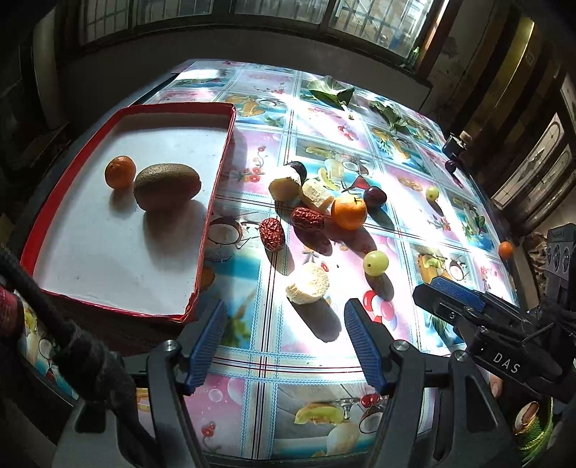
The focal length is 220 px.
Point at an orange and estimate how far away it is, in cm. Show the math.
Pixel: (349, 212)
Edge pixels: (345, 229), (353, 194)
Size in the image = sqrt((353 - 345)^2 + (229 - 194)^2) = 36 px
True size ≈ 3.4 cm
Depth = focal length * true size / size in the image = 220 * 3.4 / 36 = 20.8 cm
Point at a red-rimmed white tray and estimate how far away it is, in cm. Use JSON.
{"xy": [100, 251], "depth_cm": 14.8}
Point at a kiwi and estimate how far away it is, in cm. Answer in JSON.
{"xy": [161, 185], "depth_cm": 15.4}
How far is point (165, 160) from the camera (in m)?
0.22
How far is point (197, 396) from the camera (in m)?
0.11
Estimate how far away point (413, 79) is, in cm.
92.3
